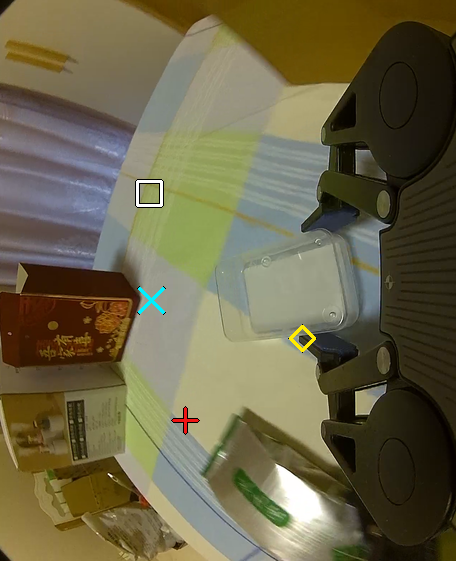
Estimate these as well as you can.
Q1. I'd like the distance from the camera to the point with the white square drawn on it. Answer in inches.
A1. 12.5 inches

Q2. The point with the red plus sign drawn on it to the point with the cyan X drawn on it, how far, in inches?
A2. 5.3 inches

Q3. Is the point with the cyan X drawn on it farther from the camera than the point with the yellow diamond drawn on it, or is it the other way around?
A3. the point with the cyan X drawn on it

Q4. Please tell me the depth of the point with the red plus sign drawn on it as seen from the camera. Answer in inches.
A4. 9.5 inches

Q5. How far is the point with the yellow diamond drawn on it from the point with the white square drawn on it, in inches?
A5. 10.6 inches

